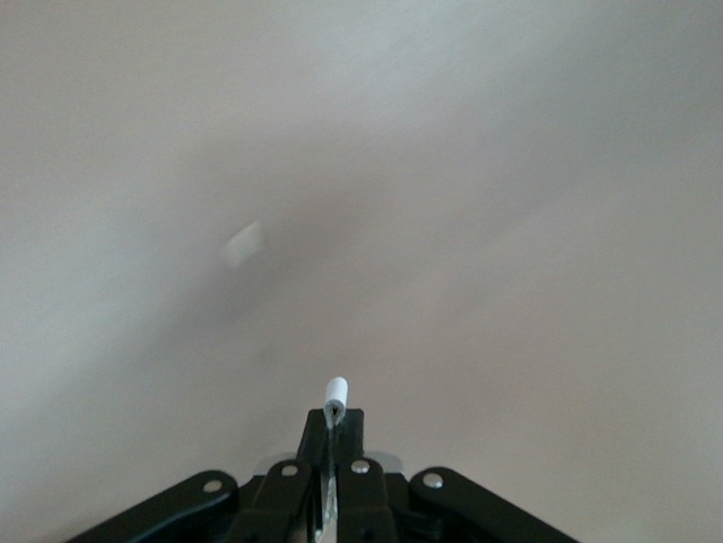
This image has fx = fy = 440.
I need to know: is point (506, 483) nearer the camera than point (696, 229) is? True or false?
False

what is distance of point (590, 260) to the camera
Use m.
0.281

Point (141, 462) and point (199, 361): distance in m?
0.097

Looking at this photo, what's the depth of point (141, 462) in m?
0.314

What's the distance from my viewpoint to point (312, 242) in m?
0.267

